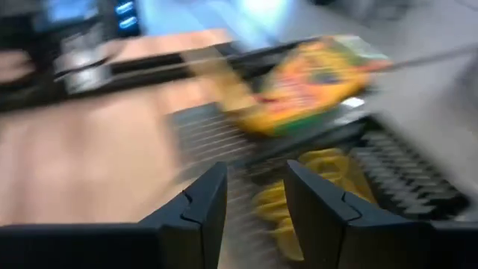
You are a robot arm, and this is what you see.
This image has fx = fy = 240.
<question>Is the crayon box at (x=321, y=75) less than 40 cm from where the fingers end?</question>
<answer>Yes</answer>
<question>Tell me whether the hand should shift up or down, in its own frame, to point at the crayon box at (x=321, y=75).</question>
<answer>Up</answer>
